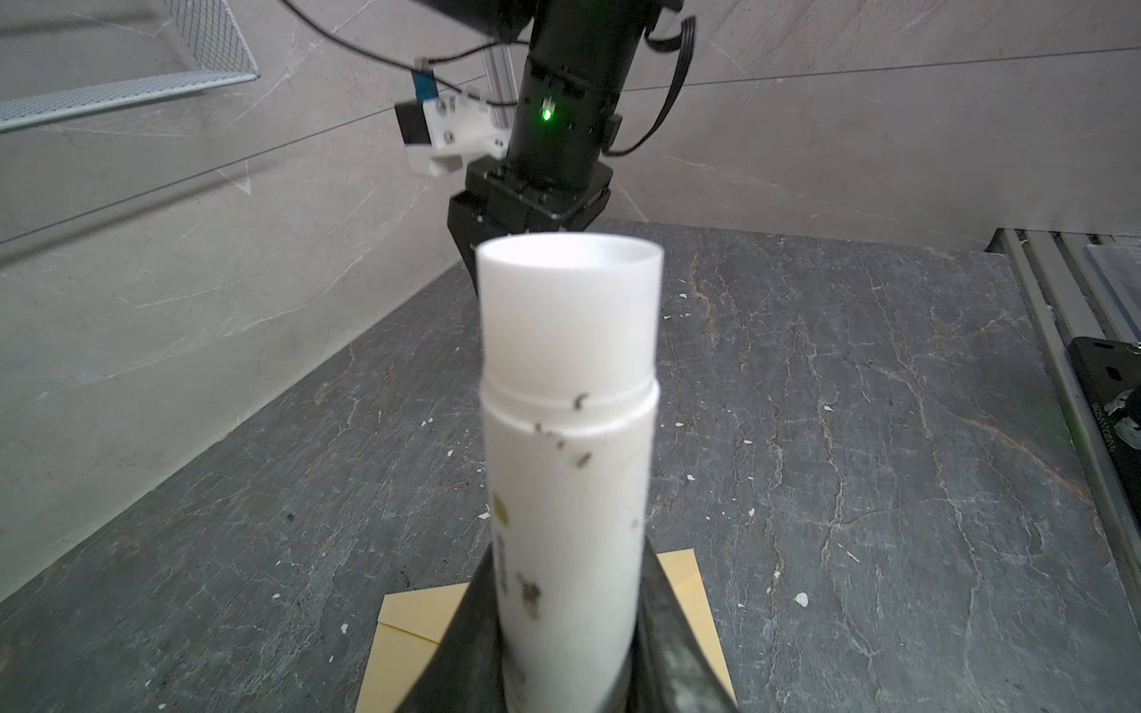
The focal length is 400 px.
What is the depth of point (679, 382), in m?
0.393
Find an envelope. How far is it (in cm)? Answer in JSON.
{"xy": [413, 620], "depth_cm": 26.8}
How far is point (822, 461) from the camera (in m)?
0.307
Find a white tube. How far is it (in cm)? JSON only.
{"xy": [599, 444], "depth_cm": 4.7}
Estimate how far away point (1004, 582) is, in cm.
23.3
